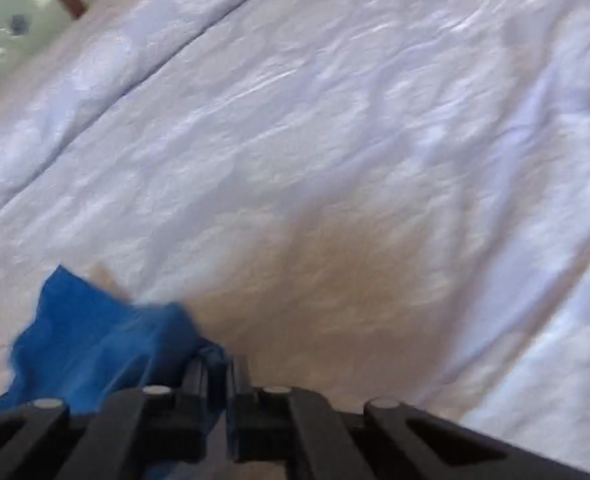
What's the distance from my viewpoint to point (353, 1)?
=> 485 millimeters
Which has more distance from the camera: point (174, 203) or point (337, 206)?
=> Point (174, 203)
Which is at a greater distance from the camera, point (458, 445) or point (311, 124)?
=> Point (311, 124)
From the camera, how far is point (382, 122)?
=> 310 millimeters
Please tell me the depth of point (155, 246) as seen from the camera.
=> 351 millimeters
